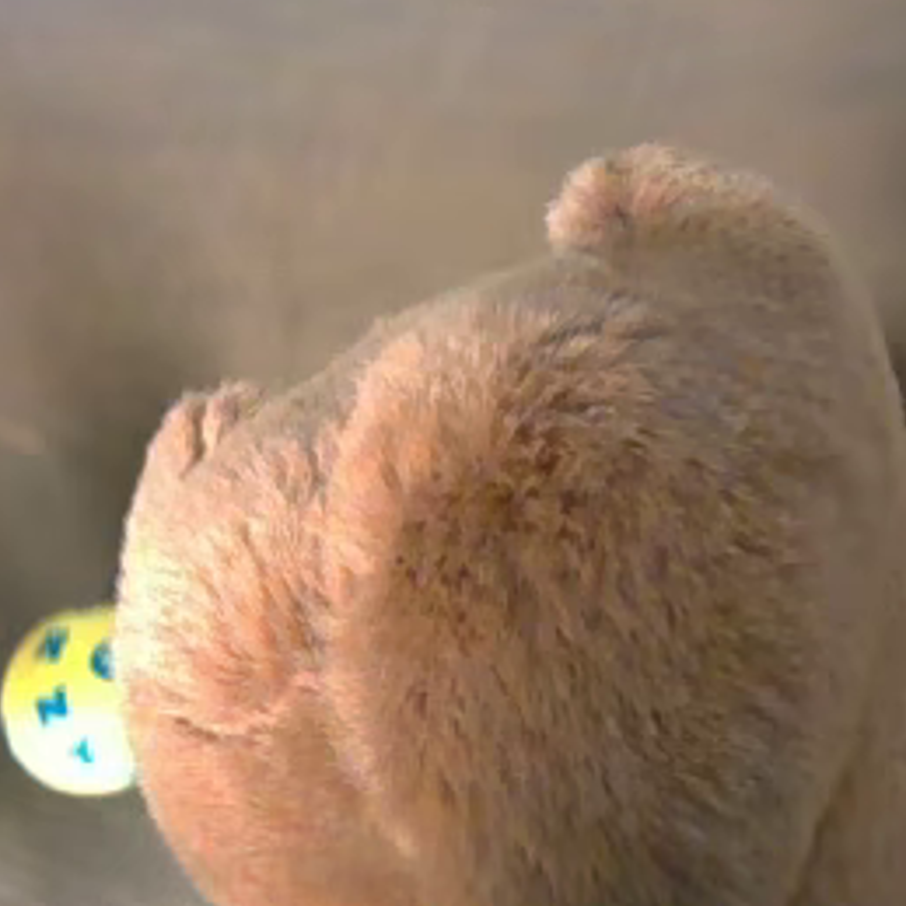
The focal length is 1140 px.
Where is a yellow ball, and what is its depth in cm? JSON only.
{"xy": [57, 697], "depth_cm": 37.2}
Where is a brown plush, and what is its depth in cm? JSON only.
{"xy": [529, 564], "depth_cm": 8.1}
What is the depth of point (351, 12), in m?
0.46
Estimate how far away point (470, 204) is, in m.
0.43
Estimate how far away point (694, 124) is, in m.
0.40
